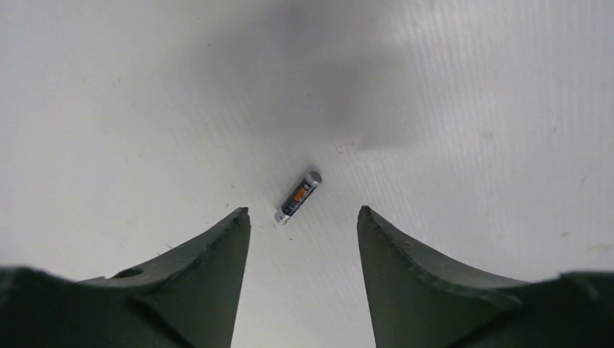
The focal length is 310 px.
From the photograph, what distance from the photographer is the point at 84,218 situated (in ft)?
0.81

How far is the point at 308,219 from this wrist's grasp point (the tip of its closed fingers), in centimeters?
6.6

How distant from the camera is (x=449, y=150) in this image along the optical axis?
0.18 m

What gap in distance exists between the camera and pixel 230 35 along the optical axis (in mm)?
167

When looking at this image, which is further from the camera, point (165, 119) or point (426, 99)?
point (165, 119)

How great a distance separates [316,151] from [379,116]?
0.04 meters

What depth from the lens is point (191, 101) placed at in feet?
0.62

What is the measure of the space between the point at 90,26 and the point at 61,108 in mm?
62

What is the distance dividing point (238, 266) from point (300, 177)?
88mm

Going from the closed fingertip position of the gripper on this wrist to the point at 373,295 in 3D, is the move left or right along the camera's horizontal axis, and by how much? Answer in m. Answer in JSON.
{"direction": "right", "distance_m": 0.026}

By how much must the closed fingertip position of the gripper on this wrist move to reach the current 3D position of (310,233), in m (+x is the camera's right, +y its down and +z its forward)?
(0.004, 0.022, 0.070)

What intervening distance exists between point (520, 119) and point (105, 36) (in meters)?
0.23

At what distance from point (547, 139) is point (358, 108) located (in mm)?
103

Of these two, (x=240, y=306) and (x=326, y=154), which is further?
(x=240, y=306)

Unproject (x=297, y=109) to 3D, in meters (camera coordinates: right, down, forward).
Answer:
(-0.005, -0.039, 0.180)

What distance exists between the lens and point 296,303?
0.26m

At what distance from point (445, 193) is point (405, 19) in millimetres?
102

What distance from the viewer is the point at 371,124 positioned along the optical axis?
0.582 feet

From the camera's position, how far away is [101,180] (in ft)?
0.74

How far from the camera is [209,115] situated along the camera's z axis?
0.19 metres

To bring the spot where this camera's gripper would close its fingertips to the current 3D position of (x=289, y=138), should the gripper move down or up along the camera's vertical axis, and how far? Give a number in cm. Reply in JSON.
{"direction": "up", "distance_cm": 4.1}

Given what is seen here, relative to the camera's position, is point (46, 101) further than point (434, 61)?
Yes

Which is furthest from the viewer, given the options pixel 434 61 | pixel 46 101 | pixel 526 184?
pixel 46 101

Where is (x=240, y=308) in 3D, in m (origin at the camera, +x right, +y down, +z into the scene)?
(-0.058, 0.114, 0.269)

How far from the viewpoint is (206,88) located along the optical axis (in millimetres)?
182

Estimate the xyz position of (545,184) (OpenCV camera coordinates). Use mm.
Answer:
(137, 4, 178)

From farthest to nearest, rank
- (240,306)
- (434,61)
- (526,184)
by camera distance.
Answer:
(240,306) → (526,184) → (434,61)
